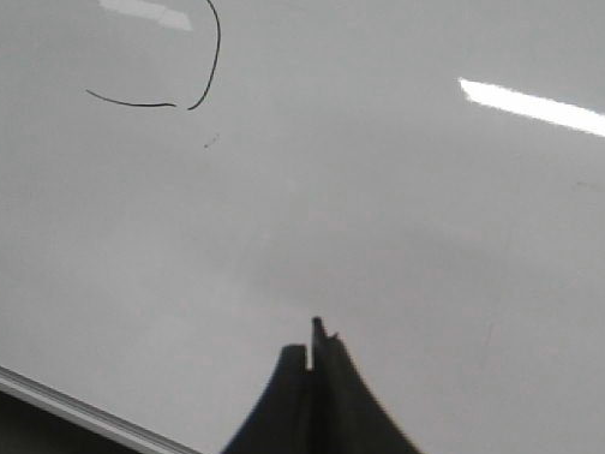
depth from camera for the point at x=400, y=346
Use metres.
Roughly 0.359 m.
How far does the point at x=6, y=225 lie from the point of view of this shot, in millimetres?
Roughly 427 mm.
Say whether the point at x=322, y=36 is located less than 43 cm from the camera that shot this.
Yes.
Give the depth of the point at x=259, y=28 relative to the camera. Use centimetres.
Roughly 35.4 cm.
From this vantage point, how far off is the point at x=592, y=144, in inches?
Roughly 12.3 in.
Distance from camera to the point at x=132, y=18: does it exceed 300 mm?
Yes.
